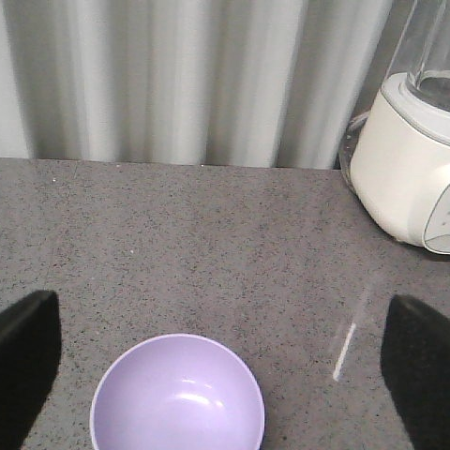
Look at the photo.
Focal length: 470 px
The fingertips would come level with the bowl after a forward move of 227 mm.
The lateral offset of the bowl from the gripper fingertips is 38 mm to the left.
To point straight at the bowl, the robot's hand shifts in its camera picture down.
